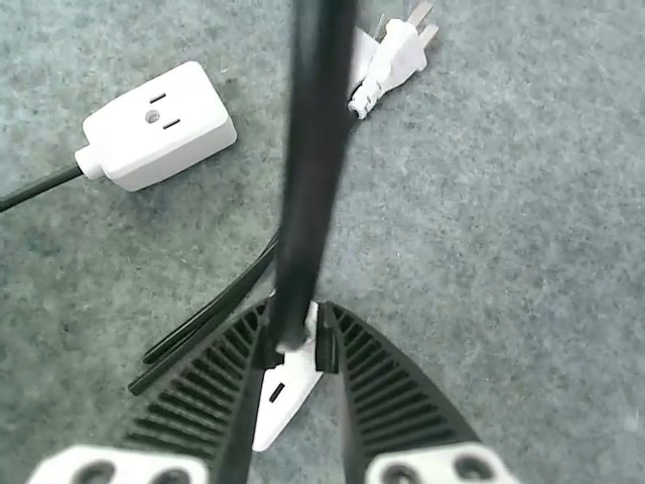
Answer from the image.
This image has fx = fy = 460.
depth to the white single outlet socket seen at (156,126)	16.2 centimeters
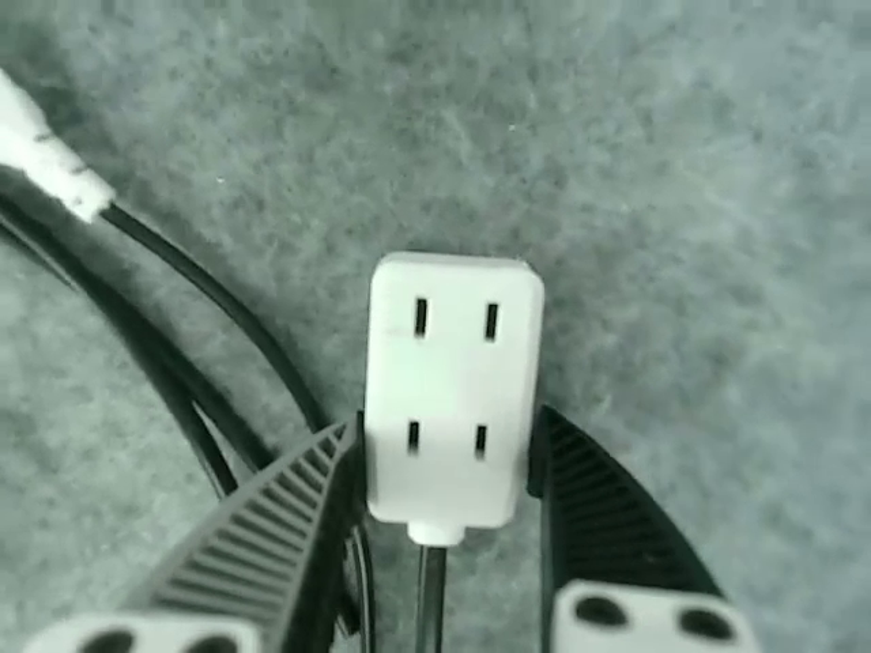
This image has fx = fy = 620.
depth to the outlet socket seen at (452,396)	10.7 centimeters
